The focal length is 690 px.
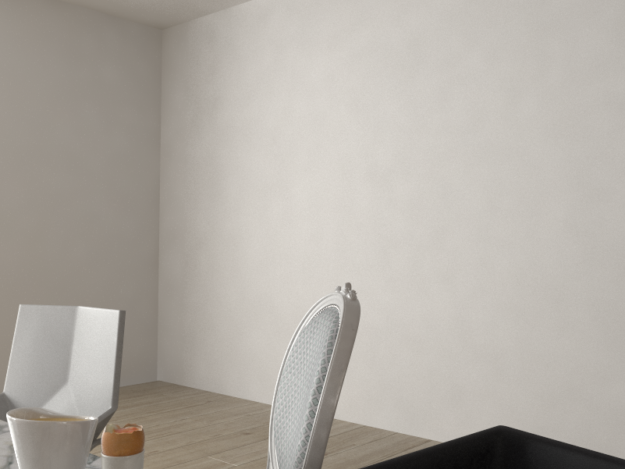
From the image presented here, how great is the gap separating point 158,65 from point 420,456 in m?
4.10

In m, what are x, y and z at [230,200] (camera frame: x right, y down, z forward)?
(-0.50, -0.20, 4.23)

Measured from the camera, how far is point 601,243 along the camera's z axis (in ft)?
8.95

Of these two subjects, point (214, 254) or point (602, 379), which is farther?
point (214, 254)

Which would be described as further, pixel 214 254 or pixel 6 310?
pixel 214 254

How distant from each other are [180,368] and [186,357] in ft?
0.33

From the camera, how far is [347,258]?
3600 mm

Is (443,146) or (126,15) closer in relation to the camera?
(443,146)

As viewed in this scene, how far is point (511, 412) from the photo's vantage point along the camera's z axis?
297 centimetres

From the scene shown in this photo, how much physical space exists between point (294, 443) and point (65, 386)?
0.86m

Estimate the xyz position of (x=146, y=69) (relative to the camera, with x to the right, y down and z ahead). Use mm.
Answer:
(-1110, -1105, 4638)

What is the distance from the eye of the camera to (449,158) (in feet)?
10.5

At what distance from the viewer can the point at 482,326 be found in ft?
10.1

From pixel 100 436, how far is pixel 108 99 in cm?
216

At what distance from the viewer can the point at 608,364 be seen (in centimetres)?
270

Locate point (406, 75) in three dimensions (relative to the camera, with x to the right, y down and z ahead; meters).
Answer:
(0.46, -0.78, 3.37)

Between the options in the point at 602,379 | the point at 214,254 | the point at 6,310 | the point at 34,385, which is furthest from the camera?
the point at 214,254

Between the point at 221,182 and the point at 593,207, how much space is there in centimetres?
230

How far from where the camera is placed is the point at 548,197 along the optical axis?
288cm

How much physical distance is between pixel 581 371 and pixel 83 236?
297 cm

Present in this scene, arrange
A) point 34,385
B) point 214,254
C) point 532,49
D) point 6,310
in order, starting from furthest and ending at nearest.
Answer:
1. point 214,254
2. point 6,310
3. point 532,49
4. point 34,385

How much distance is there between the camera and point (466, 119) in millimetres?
3143

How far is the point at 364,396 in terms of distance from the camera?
11.5 feet
